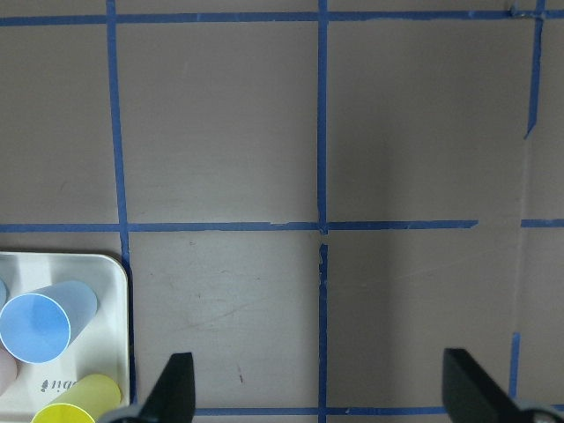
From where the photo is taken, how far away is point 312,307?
1.661 ft

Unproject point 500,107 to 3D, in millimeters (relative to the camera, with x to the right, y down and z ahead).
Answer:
(251, -122, 473)

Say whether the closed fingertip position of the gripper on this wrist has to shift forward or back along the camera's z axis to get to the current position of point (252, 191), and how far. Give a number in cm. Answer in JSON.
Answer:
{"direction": "forward", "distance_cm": 32.8}

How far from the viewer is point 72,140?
0.481 metres

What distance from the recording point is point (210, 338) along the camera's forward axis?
0.512 metres

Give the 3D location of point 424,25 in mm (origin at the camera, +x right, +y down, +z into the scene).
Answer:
(158, -213, 461)

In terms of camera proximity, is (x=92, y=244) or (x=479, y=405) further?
(x=92, y=244)

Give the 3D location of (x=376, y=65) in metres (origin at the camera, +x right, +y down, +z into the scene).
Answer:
(0.105, -0.169, 0.468)

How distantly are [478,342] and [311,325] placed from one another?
210 mm

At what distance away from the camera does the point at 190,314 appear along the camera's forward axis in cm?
50.8

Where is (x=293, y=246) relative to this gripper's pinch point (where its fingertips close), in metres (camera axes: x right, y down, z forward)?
(-0.001, -0.017, 0.336)

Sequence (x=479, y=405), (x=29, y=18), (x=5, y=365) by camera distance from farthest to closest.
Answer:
(x=5, y=365)
(x=29, y=18)
(x=479, y=405)

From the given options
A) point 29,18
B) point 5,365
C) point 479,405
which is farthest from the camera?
point 5,365

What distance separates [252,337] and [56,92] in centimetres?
37.3

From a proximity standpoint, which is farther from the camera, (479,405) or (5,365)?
(5,365)

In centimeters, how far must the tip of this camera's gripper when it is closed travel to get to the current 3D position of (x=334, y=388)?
39.9

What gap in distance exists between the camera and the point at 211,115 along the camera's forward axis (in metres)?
0.477

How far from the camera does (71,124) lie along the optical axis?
1.571ft

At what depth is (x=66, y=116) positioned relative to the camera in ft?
1.567

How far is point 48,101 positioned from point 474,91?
495 mm

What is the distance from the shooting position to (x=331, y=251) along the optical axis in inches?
19.56

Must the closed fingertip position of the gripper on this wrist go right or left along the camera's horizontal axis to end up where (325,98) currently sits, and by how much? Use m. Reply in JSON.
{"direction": "right", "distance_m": 0.035}

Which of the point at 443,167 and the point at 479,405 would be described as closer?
the point at 479,405

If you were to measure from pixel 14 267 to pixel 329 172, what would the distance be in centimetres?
40.1

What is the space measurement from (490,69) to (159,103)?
0.384m

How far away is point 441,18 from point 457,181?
7.37 inches

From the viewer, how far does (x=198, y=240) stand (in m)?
0.496
